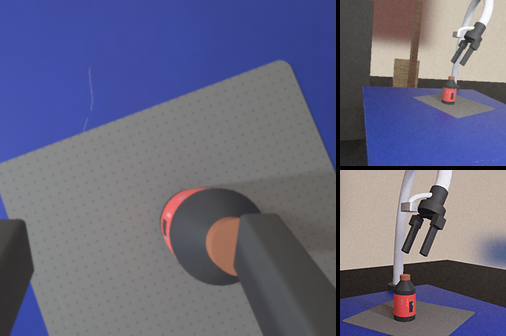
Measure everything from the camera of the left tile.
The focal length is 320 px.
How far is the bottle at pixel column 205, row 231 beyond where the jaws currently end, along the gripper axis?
~7.2 cm.
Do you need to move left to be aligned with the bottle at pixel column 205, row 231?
No.
